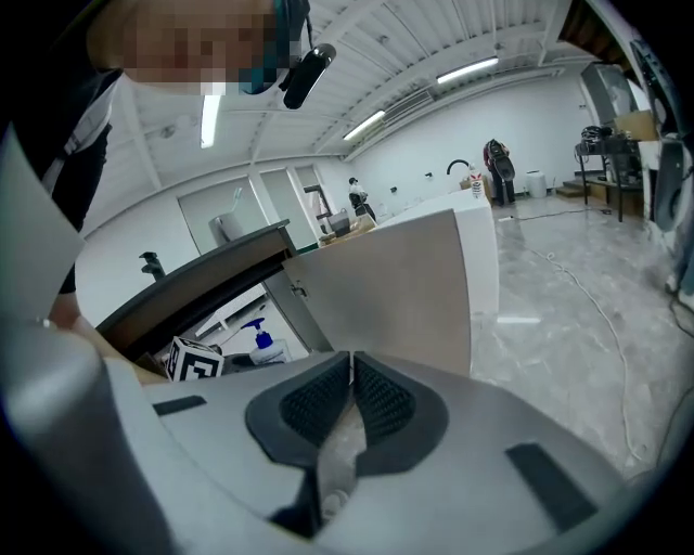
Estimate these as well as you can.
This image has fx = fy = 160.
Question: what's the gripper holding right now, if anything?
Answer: nothing, it's empty

Question: What's the camera depth reading for the bottle at pixel (265,344), in m?
Answer: 0.28

Question: Say which is nearer to the lens: point (298,284) or point (501,249).
Answer: point (298,284)

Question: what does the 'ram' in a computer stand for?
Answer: random access memory

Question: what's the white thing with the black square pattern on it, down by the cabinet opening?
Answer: a cube with a printed marker

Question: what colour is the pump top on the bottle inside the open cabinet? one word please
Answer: blue

Question: What depth would a depth sensor at the camera report for point (306,153), in m?
Answer: 3.51

